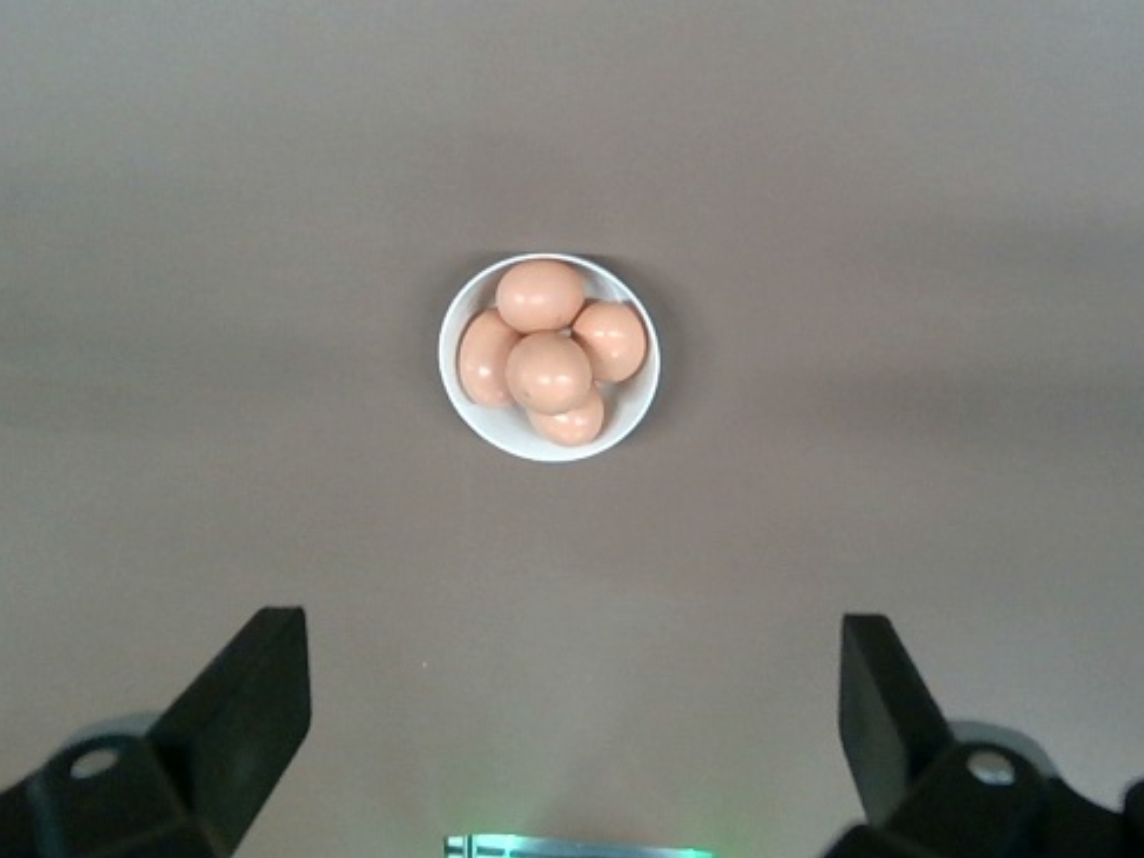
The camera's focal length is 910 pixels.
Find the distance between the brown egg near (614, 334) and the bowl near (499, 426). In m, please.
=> about 0.087 m
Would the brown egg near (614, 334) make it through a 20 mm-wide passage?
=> no
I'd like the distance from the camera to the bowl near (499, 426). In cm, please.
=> about 50.7 cm
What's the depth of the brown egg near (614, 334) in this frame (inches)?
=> about 19.0 in
